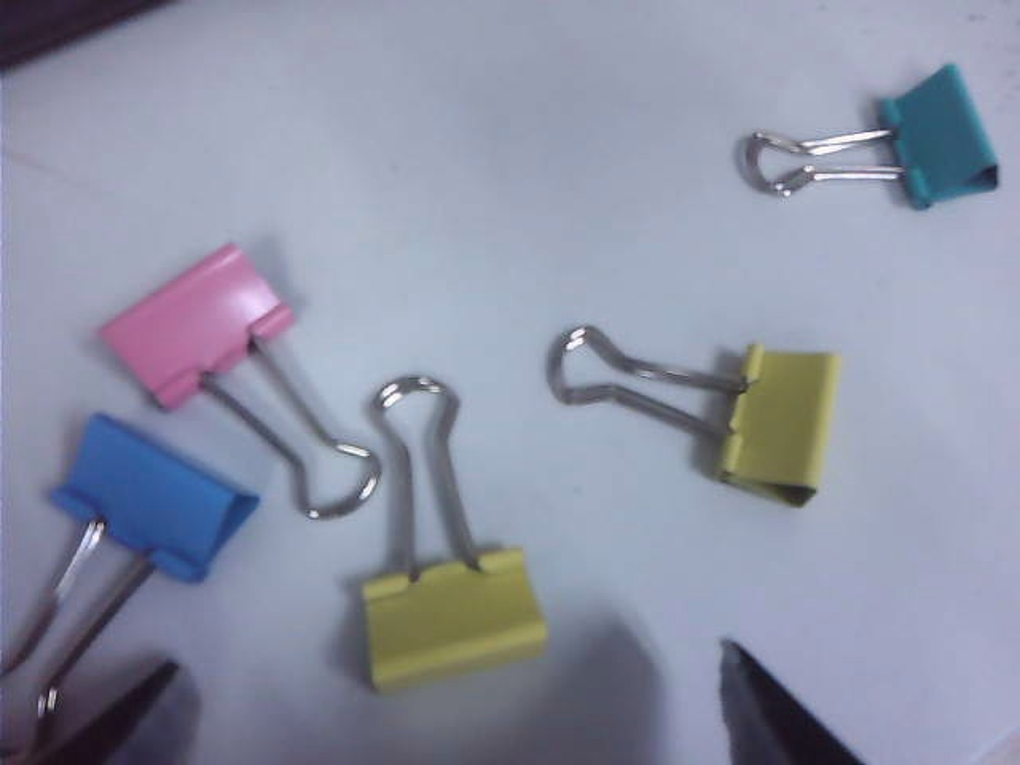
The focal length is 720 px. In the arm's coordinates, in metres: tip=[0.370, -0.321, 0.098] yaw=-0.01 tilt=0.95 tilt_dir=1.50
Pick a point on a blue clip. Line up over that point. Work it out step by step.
Blue clip: at (152, 496)
Where the gripper would land: (452, 679)
Offset right in the image ≈ -0.046 m
Offset up in the image ≈ 0.025 m
Image right, in the arm's axes = (cos(yaw), sin(yaw)) = (cos(-0.01), sin(-0.01)) = (1.000, -0.010)
Image up, in the arm's axes = (-sin(yaw), cos(yaw)) = (0.010, 1.000)
Move = offset right * image right + offset up * image up = -0.046 * (1.000, -0.010) + 0.025 * (0.010, 1.000) = (-0.046, 0.025) m
Goal = tip + move = (0.370, -0.321) + (-0.046, 0.025) = (0.324, -0.296) m
Distance to move = sqrt((-0.046)^2 + 0.025^2) = 0.052 m
Lined up to begin with (within 0.02 m)? 0.052 >= 0.02, so no
